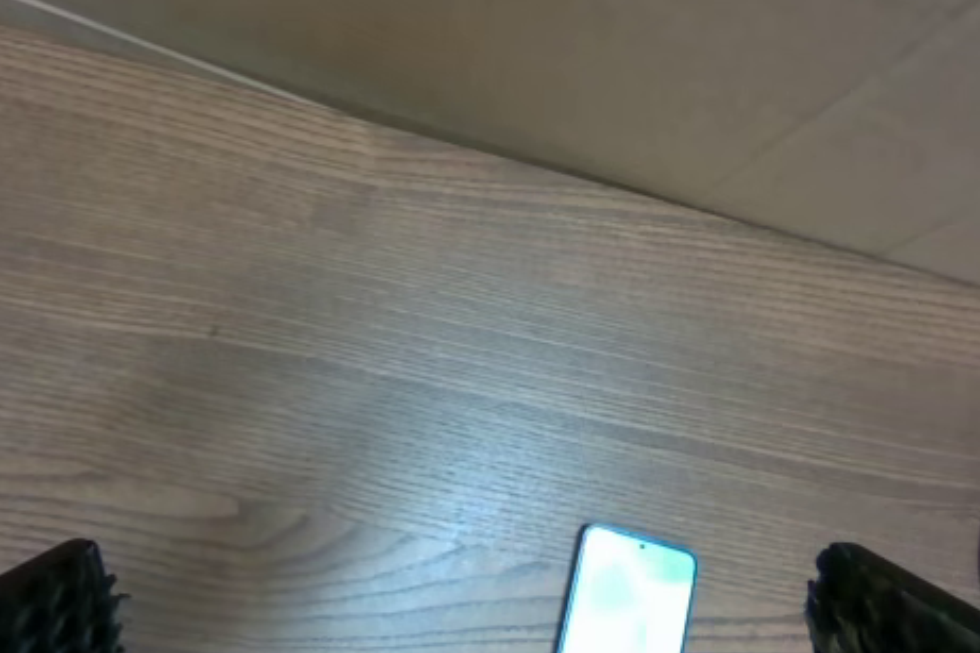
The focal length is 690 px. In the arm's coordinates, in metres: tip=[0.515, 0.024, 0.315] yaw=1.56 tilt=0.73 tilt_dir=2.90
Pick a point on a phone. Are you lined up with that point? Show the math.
Phone: pixel (628, 603)
Spot straight below the gripper: (327, 527)
Offset right in the image: about 0.178 m
Offset up in the image: about -0.043 m
Image right, in the arm's axes = (cos(yaw), sin(yaw)) = (cos(1.56), sin(1.56)) = (0.011, 1.000)
Image up, in the arm's axes = (-sin(yaw), cos(yaw)) = (-1.000, 0.011)
Move = offset right * image right + offset up * image up = 0.178 * (0.011, 1.000) + (-0.043) * (-1.000, 0.011) = (0.045, 0.178) m
Goal = tip + move = (0.515, 0.024) + (0.045, 0.178) = (0.560, 0.202) m
Length of the move = sqrt(0.045^2 + 0.178^2) = 0.184 m
Lined up (within 0.02 m)? 0.184 >= 0.02, so no
